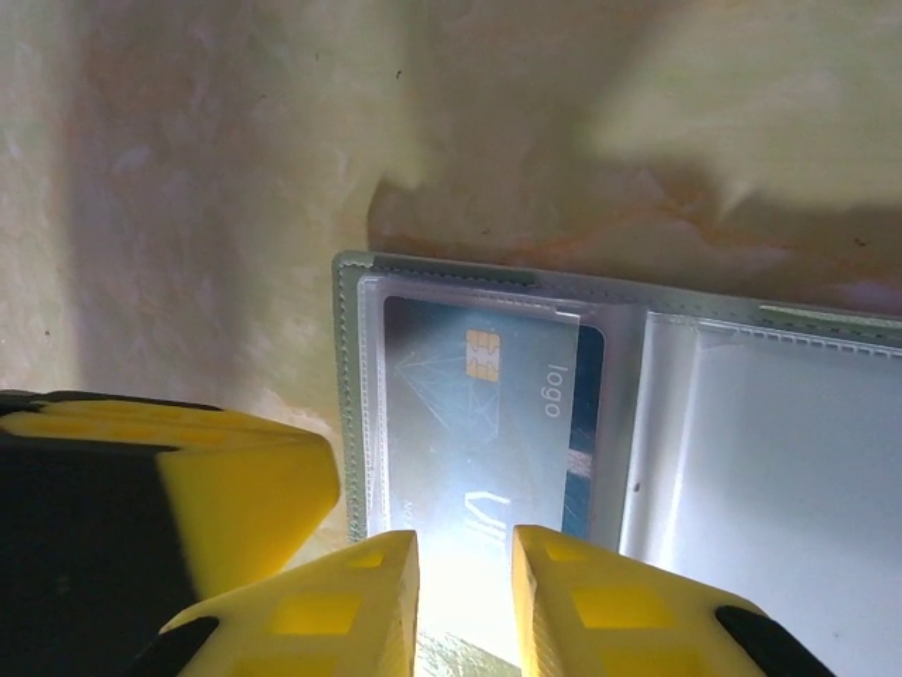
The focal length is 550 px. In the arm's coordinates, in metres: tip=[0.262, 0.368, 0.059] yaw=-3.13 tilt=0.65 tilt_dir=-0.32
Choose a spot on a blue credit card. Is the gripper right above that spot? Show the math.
Blue credit card: at (479, 423)
Going straight down, the gripper lands at: (554, 475)
Gap right in the image ~ -0.018 m
Gap up in the image ~ 0.008 m
Image right, in the arm's axes = (cos(yaw), sin(yaw)) = (cos(-3.13), sin(-3.13)) = (-1.000, -0.012)
Image up, in the arm's axes = (-sin(yaw), cos(yaw)) = (0.012, -1.000)
Move = gap right * image right + gap up * image up = -0.018 * (-1.000, -0.012) + 0.008 * (0.012, -1.000) = (0.018, -0.008) m
Goal = tip + move = (0.262, 0.368) + (0.018, -0.008) = (0.280, 0.360) m
Length of the move = sqrt(0.018**2 + (-0.008)**2) = 0.01970 m
Lined up (within 0.02 m)? 0.01970 < 0.02, so yes
